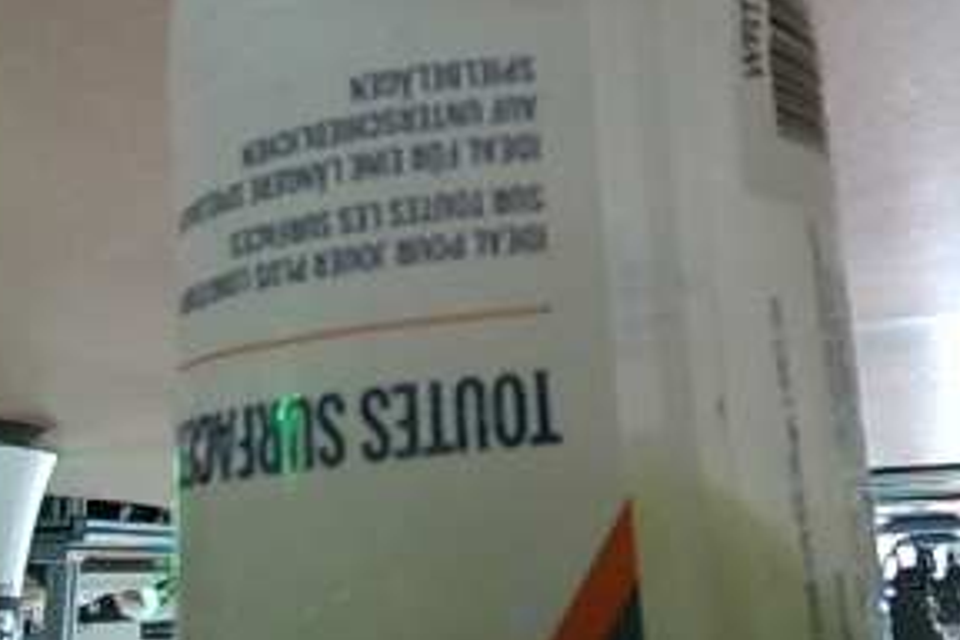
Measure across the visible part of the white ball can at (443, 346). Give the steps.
Physical span ≈ 6.6 cm
Edge pixels: (181, 346), (848, 346)
Span in pixels = 848 - 181 = 667 px
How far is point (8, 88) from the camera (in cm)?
27.8
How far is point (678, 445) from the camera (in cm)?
11.4
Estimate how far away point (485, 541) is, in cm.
10.7
